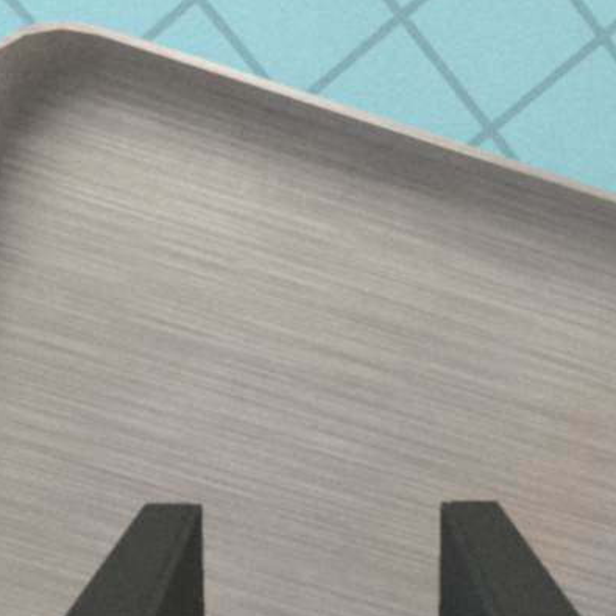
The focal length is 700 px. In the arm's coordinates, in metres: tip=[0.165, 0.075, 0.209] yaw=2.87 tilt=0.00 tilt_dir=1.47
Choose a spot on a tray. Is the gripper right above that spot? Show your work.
Tray: pixel (308, 376)
Where the gripper would land: (320, 370)
Error right in the image ≈ -0.005 m
Error up in the image ≈ -0.002 m
Image right, in the arm's axes = (cos(yaw), sin(yaw)) = (cos(2.87), sin(2.87)) = (-0.963, 0.268)
Image up, in the arm's axes = (-sin(yaw), cos(yaw)) = (-0.268, -0.963)
Move = error right * image right + error up * image up = -0.005 * (-0.963, 0.268) + (-0.002) * (-0.268, -0.963) = (0.005, 0.001) m
Target = tip + move = (0.165, 0.075) + (0.005, 0.001) = (0.170, 0.076) m
Distance to move = sqrt(0.005^2 + 0.001^2) = 0.005 m
Lined up (within 0.02 m)? 0.005 < 0.02, so yes
